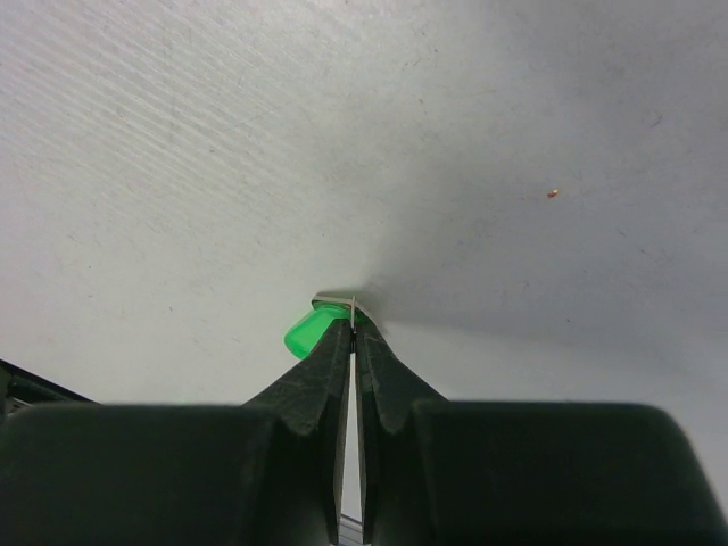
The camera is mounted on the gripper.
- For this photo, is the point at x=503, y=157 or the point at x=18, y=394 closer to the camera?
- I'd say the point at x=503, y=157.
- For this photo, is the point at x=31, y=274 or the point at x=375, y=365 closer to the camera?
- I'd say the point at x=375, y=365.
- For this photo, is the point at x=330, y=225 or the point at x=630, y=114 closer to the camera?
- I'd say the point at x=630, y=114.
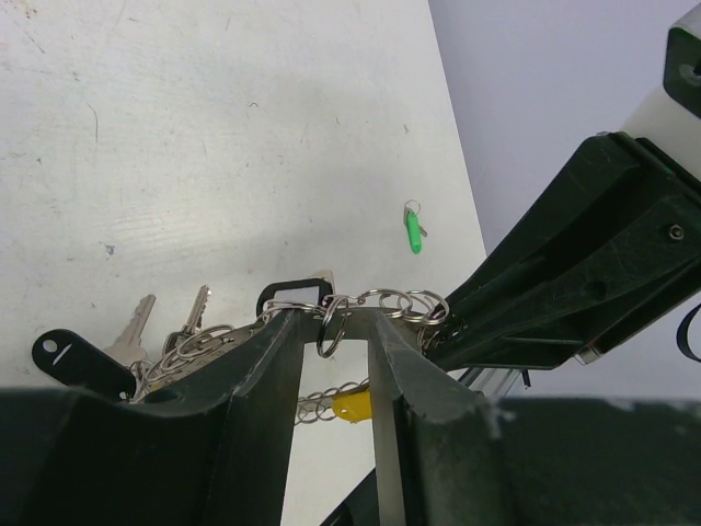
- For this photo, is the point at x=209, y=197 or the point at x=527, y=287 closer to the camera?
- I'd say the point at x=527, y=287.
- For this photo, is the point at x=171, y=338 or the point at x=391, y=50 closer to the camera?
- I'd say the point at x=171, y=338.
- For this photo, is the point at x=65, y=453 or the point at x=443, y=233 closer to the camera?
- I'd say the point at x=65, y=453.
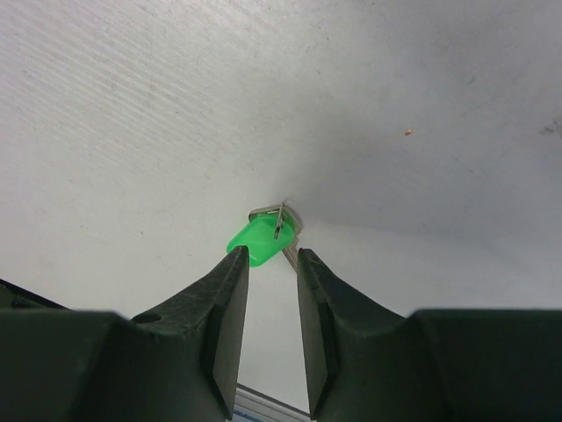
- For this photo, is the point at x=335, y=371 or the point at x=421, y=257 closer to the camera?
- I'd say the point at x=335, y=371.
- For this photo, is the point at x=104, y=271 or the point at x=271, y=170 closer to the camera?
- I'd say the point at x=271, y=170.
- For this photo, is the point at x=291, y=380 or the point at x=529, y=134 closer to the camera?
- I'd say the point at x=529, y=134.
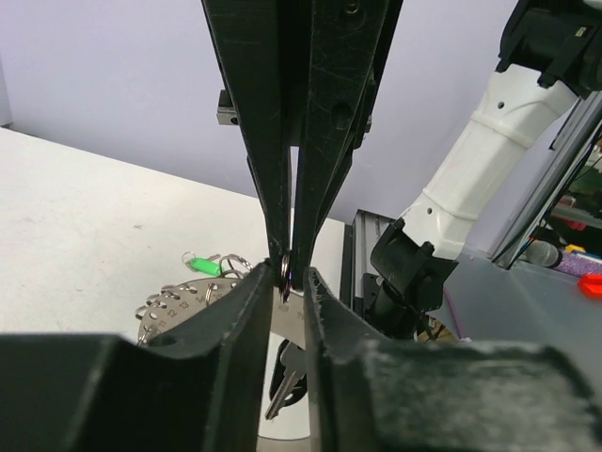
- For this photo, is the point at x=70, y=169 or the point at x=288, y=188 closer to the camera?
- I'd say the point at x=288, y=188.
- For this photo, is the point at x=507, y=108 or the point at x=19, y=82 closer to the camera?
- I'd say the point at x=507, y=108.
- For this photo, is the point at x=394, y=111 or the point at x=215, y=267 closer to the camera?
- I'd say the point at x=215, y=267.
